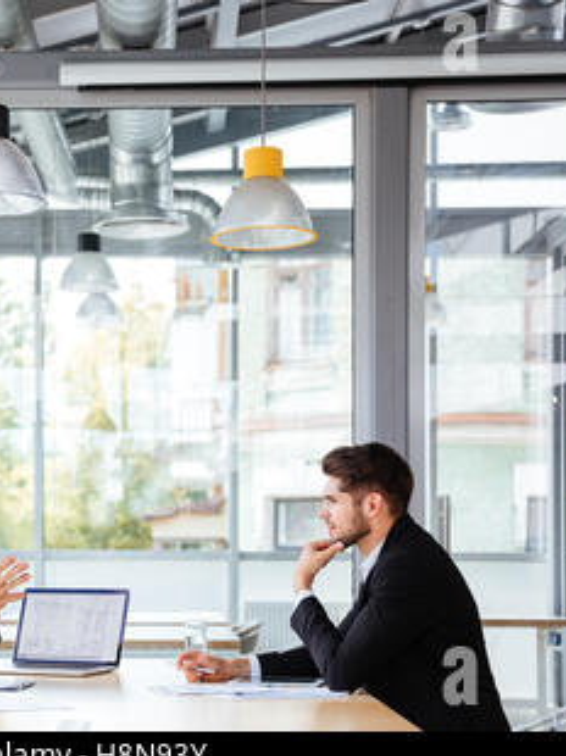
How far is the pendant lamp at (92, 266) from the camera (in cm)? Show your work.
Edges: (89, 231), (89, 293)
Actual size: about 25.7 cm
Size in pixels = 293 - 231 = 62 px
Focal length: about 1380 px
Distance from the camera = focal length * actual size / size in pixels = 1380 * 25.7 / 62 = 572.0 cm
